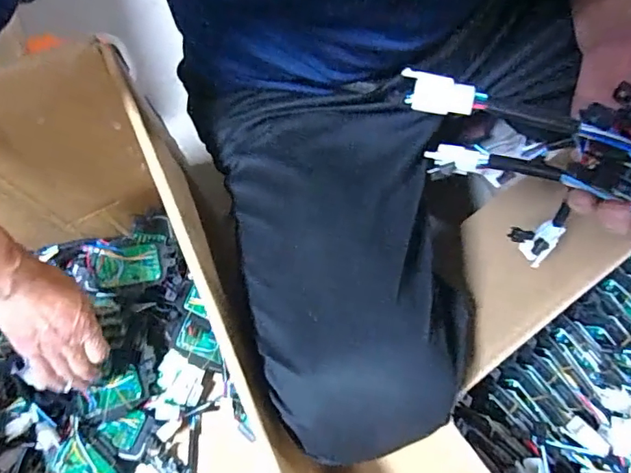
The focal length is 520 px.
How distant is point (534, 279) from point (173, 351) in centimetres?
49.3

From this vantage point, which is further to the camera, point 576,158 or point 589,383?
point 589,383

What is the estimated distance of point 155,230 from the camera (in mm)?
709

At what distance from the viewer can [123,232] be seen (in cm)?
73.7

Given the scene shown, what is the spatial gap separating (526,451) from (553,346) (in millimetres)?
112

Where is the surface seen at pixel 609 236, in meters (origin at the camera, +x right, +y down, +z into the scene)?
(0.224, 0.000, 0.393)

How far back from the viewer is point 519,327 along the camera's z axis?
38.1cm

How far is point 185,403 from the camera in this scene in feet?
2.351

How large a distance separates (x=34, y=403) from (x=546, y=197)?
0.636 m

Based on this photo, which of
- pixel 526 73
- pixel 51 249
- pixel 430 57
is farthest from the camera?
pixel 51 249

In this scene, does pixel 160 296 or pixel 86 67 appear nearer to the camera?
pixel 86 67

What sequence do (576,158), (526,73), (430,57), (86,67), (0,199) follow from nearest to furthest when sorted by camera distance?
(576,158), (526,73), (430,57), (86,67), (0,199)

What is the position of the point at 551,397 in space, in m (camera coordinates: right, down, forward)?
(0.212, 0.145, 0.463)

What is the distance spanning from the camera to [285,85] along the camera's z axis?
1.556ft

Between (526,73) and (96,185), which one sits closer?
(526,73)

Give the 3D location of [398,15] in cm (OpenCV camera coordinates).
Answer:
(6.8, -17.9, 41.9)

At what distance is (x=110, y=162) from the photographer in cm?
58.2

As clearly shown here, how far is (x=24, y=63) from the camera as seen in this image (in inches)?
16.95

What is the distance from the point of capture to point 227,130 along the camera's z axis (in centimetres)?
47.5

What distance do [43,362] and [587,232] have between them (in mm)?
556

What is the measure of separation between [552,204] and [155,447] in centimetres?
57.5

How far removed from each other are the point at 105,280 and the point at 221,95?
1.091ft

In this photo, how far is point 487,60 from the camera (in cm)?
39.3
